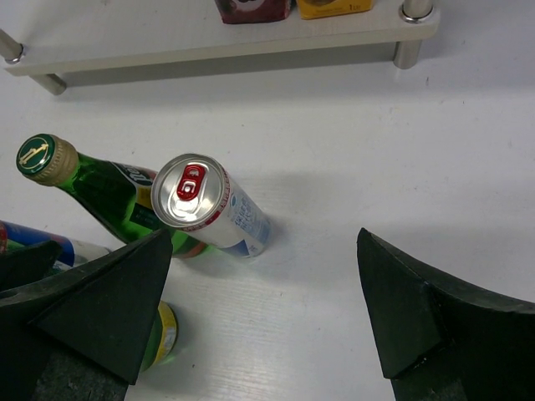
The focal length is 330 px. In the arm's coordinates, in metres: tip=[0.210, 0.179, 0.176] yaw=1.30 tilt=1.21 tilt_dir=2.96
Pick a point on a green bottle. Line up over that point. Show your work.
Green bottle: at (112, 190)
Where the gripper would land: (312, 276)
Gap right in the picture ≈ -0.110 m
Gap up in the picture ≈ 0.043 m
Picture right, in the arm's axes = (cos(yaw), sin(yaw)) = (cos(1.30), sin(1.30)) = (0.267, 0.964)
Picture up, in the arm's axes = (-sin(yaw), cos(yaw)) = (-0.964, 0.267)
Move = gap right × picture right + gap up × picture up = -0.110 × (0.267, 0.964) + 0.043 × (-0.964, 0.267) = (-0.071, -0.095) m
New position = tip + move = (0.210, 0.179) + (-0.071, -0.095) = (0.139, 0.084) m
Distance to move = √((-0.071)² + (-0.095)²) = 0.119 m
Lined up already (within 0.02 m)? 0.119 ≥ 0.02, so no
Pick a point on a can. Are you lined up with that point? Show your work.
Can: at (197, 200)
Where the gripper would land: (312, 276)
Gap right in the picture ≈ -0.054 m
Gap up in the picture ≈ 0.036 m
Picture right, in the arm's axes = (cos(yaw), sin(yaw)) = (cos(1.30), sin(1.30)) = (0.267, 0.964)
Picture up, in the arm's axes = (-sin(yaw), cos(yaw)) = (-0.964, 0.267)
Move = gap right × picture right + gap up × picture up = -0.054 × (0.267, 0.964) + 0.036 × (-0.964, 0.267) = (-0.049, -0.042) m
New position = tip + move = (0.210, 0.179) + (-0.049, -0.042) = (0.161, 0.137) m
Distance to move = √((-0.049)² + (-0.042)²) = 0.065 m
Lined up (within 0.02 m)? 0.065 ≥ 0.02, so no
